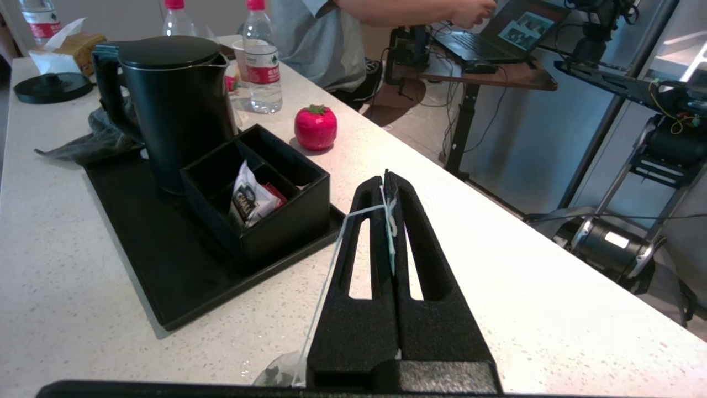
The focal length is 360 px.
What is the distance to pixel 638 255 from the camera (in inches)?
36.08

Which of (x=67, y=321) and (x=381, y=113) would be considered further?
(x=381, y=113)

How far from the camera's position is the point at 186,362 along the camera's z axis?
0.326 meters

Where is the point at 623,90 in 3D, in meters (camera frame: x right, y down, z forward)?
(0.764, -0.309, 0.998)

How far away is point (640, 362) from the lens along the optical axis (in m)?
0.338

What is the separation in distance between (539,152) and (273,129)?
1271mm

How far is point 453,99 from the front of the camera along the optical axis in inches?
66.27

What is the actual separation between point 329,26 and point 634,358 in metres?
1.094

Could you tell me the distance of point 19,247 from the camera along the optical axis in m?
0.427

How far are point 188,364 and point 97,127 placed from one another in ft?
1.673

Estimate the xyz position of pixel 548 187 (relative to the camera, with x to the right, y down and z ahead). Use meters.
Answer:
(0.843, -0.056, 1.540)

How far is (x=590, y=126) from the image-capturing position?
1.329 m

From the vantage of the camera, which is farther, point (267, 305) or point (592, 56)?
point (592, 56)

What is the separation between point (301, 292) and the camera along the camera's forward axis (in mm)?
392

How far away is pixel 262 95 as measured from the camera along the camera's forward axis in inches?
28.12

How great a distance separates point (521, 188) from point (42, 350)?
1709mm

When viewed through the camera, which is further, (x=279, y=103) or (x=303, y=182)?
(x=279, y=103)
